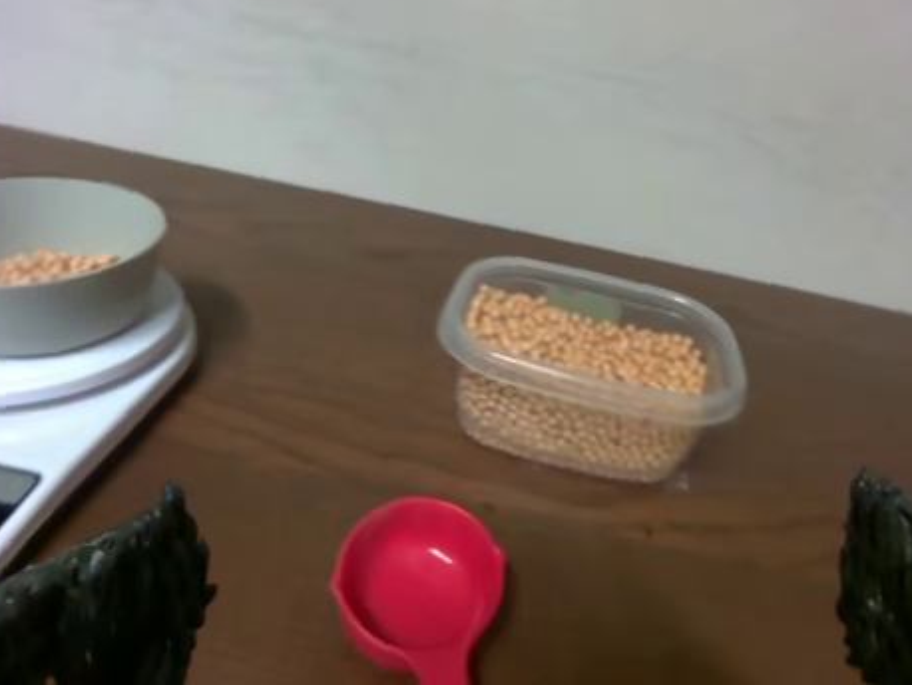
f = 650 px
Does the scoop appear on the left or right relative to the tool tip? Left.
Camera distance of the scoop? Round it. About 27 cm.
How far does the TCP still need to travel forward to reach the level of the scale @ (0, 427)? Round it. Looks like 16 cm.
If the gripper were to line up with the scale, would it shift left or right? That's left.
